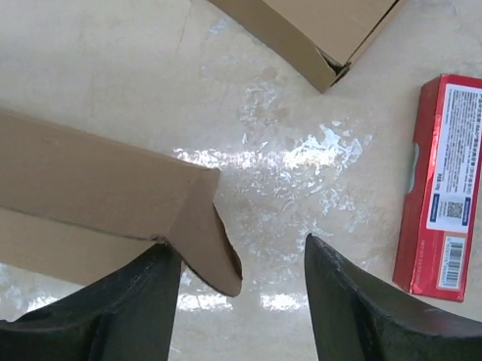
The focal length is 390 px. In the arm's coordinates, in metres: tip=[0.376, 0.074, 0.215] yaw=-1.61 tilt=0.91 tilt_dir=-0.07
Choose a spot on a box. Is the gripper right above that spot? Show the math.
Box: at (449, 136)
Going straight down, the gripper lands at: (235, 223)
Gap right in the image ~ 0.175 m
Gap up in the image ~ 0.072 m
Image right, in the arm's axes = (cos(yaw), sin(yaw)) = (cos(-1.61), sin(-1.61)) = (-0.039, -0.999)
Image up, in the arm's axes = (-sin(yaw), cos(yaw)) = (0.999, -0.039)
Move = gap right * image right + gap up * image up = 0.175 * (-0.039, -0.999) + 0.072 * (0.999, -0.039) = (0.065, -0.178) m
Goal = tip + move = (0.376, 0.074) + (0.065, -0.178) = (0.441, -0.104) m
Length of the move = sqrt(0.065**2 + (-0.178)**2) = 0.189 m
Lined up (within 0.02 m)? 0.189 >= 0.02, so no
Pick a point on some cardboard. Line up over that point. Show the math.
Cardboard: at (318, 9)
Going straight down, the gripper lands at: (235, 223)
Gap right in the image ~ 0.063 m
Gap up in the image ~ 0.163 m
Image right, in the arm's axes = (cos(yaw), sin(yaw)) = (cos(-1.61), sin(-1.61)) = (-0.039, -0.999)
Image up, in the arm's axes = (-sin(yaw), cos(yaw)) = (0.999, -0.039)
Move = gap right * image right + gap up * image up = 0.063 * (-0.039, -0.999) + 0.163 * (0.999, -0.039) = (0.160, -0.069) m
Goal = tip + move = (0.376, 0.074) + (0.160, -0.069) = (0.536, 0.005) m
Length of the move = sqrt(0.160**2 + (-0.069)**2) = 0.174 m
Lined up before the move (within 0.02 m)? 0.174 >= 0.02, so no
